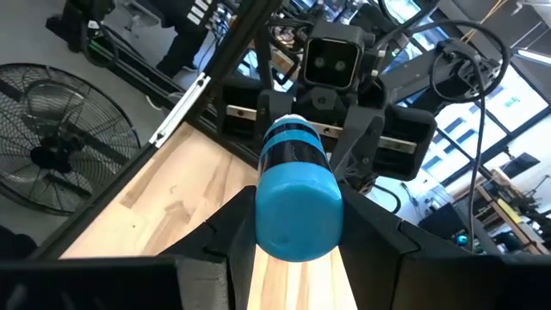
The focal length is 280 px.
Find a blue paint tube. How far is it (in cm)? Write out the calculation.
Position in the image: (298, 197)
Endpoints: (256, 188), (338, 188)
Size in the image = 338 − 256 = 82 px
Real size ≈ 2.7 cm
Depth = focal length × real size ÷ size in the image = 280 × 2.7 ÷ 82 = 9.2 cm
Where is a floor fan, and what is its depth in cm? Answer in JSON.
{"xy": [59, 141], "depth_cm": 89.0}
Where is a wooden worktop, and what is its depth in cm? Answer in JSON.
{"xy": [186, 198], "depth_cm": 41.6}
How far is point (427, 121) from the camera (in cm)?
21.9
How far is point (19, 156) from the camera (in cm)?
87.1
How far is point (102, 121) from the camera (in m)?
0.916
